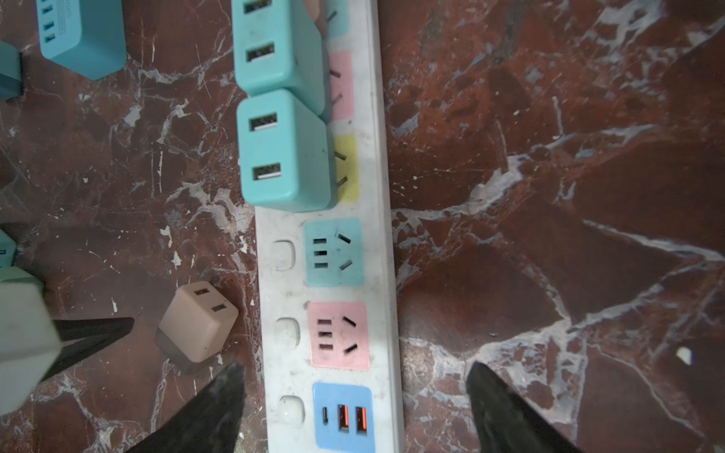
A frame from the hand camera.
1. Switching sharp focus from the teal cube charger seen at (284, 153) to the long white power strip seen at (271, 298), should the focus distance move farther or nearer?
farther
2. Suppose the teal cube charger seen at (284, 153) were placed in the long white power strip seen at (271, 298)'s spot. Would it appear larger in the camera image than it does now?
no
